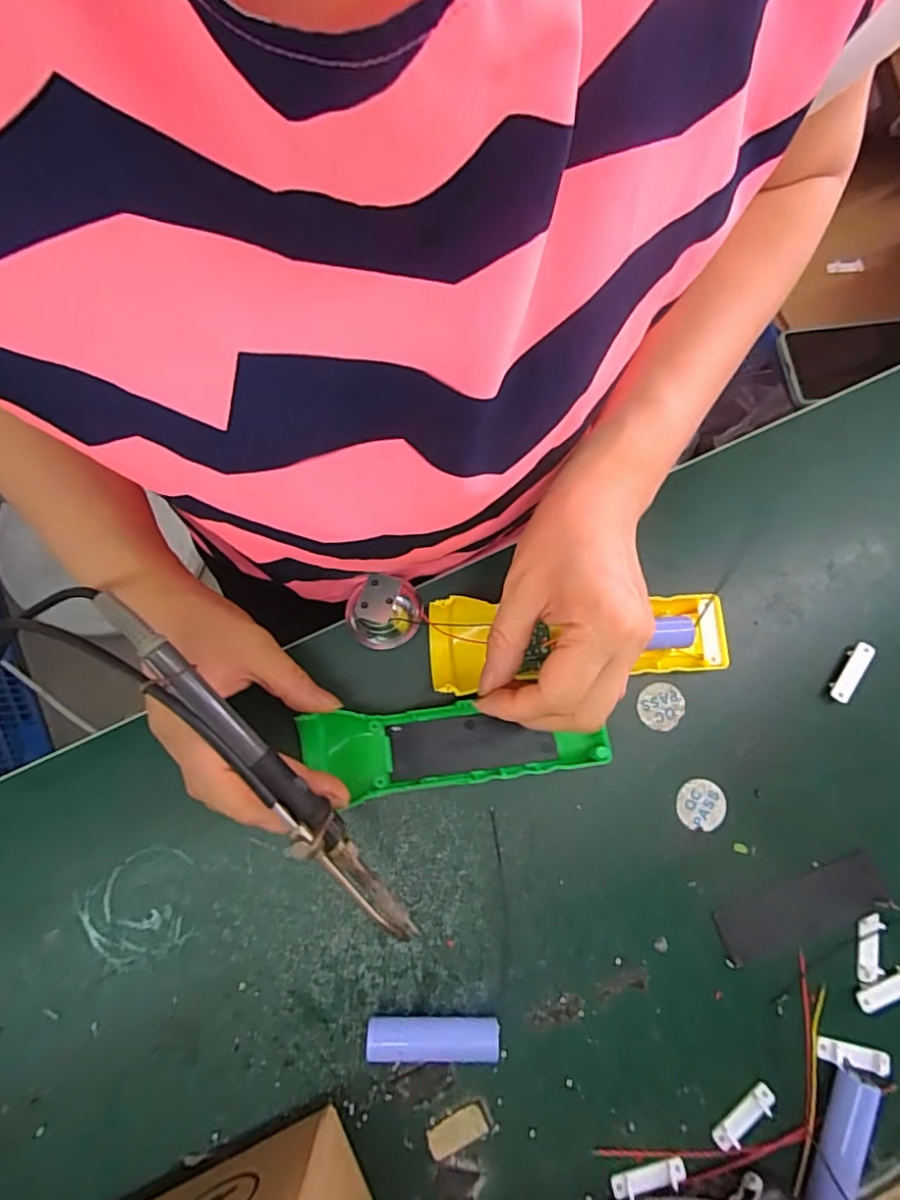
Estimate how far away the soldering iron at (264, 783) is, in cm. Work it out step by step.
Edges: (98, 595), (416, 932)
Actual size across the view ≈ 19.8 cm
Apparent size = √((416 - 98)² + (932 - 595)²) = 463 px
Focal length ≈ 590 px
Distance from the camera = focal length × actual size / apparent size = 590 × 19.8 / 463 = 25.2 cm
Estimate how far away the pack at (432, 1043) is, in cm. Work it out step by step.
Edges: (365, 1040), (500, 1040)
Actual size across the view ≈ 6.8 cm
Apparent size = 500 - 365 = 135 px
Distance from the camera = focal length × actual size / apparent size = 590 × 6.8 / 135 = 29.7 cm
